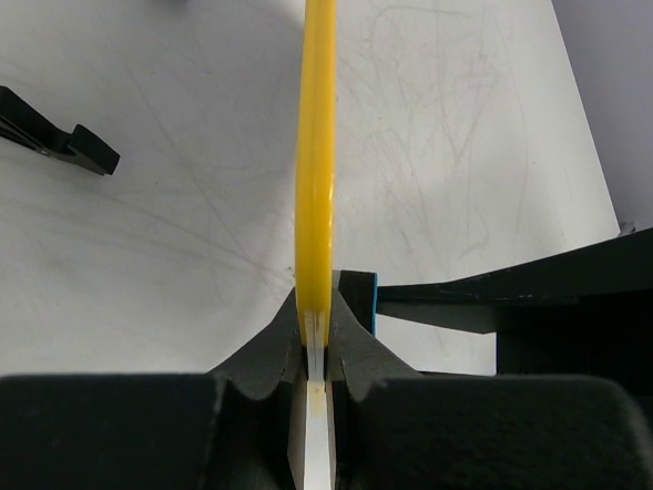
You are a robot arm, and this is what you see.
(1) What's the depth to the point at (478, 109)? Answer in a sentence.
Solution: The camera is separated from the point at (478, 109) by 20.4 inches.
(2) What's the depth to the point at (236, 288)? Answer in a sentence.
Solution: The camera is separated from the point at (236, 288) by 11.9 inches.
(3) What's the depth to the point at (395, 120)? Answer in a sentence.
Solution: The camera is separated from the point at (395, 120) by 16.7 inches.
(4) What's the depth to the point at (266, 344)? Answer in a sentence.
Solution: The camera is separated from the point at (266, 344) by 3.7 inches.
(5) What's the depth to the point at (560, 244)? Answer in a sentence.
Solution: The camera is separated from the point at (560, 244) by 23.7 inches.
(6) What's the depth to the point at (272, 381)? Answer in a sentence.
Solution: The camera is separated from the point at (272, 381) by 2.8 inches.
